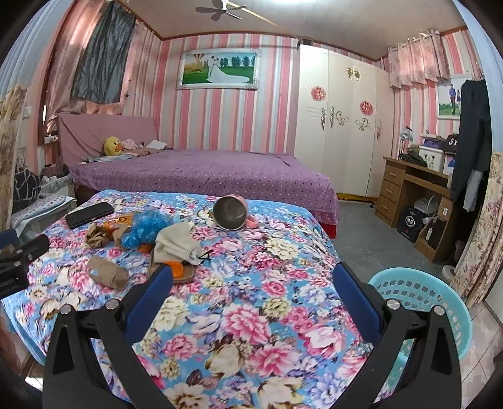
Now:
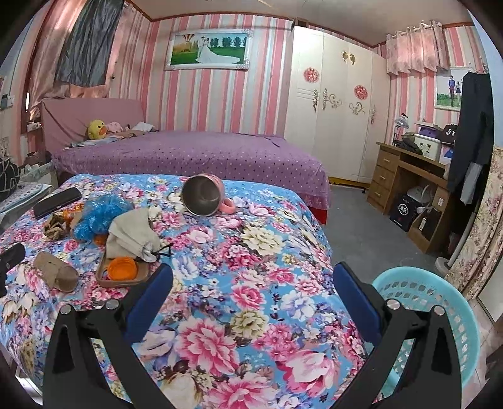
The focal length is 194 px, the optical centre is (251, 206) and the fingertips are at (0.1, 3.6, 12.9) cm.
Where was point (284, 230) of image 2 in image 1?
[299, 240]
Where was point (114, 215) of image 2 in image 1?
[160, 228]
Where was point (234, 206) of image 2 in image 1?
[256, 222]
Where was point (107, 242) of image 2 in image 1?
[155, 249]
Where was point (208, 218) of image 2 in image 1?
[236, 231]
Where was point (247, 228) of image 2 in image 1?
[269, 239]
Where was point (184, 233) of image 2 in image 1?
[218, 243]
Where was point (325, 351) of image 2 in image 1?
[334, 325]
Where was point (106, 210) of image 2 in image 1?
[152, 223]
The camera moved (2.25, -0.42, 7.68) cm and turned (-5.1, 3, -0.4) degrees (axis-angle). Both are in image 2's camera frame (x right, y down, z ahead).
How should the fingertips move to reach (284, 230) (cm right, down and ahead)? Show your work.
In image 1: (299, 240)
Lens distortion: small
Corrected for the turn = (299, 240) rotated by (5.1, -3, 0.4) degrees = (288, 222)
Disparity in y = 222 - 230 = -8 px, too small to triangulate
Depth ≈ 32.5 cm
Right of the camera = (x - centre x) * depth / focal length = (284 - 251) * 32.5 / 194 = 5.5 cm
Down from the camera = (y - centre y) * depth / focal length = (230 - 206) * 32.5 / 194 = 4.0 cm
Offset = (right, down, depth) - fingertips = (5.5, 4.0, 32.5) - (0.1, 3.6, 12.9) = (5.4, 0.4, 19.6) cm
Between the fingers? no
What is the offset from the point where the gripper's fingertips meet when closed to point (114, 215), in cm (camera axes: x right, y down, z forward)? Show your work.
In image 1: (160, 228)
Lens distortion: too large to triangulate
Depth ≈ 23.1 cm
Right of the camera ≈ -20.1 cm
Down from the camera ≈ 1.3 cm
Offset = (right, down, depth) - fingertips = (-20.1, 1.3, 23.1) - (0.1, 3.6, 12.9) = (-20.2, -2.3, 10.2) cm
Between the fingers? no
